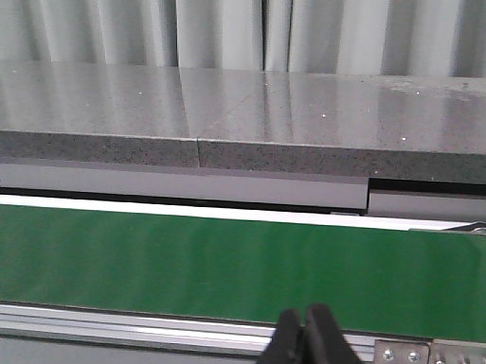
Input: Along the tool's pointing axis, how far past the tip is the long green conveyor belt at (247, 269)?
Output: about 22.8 cm
Input: Is the long green conveyor belt at (247, 269) leftwards compared to the claw?
Output: yes
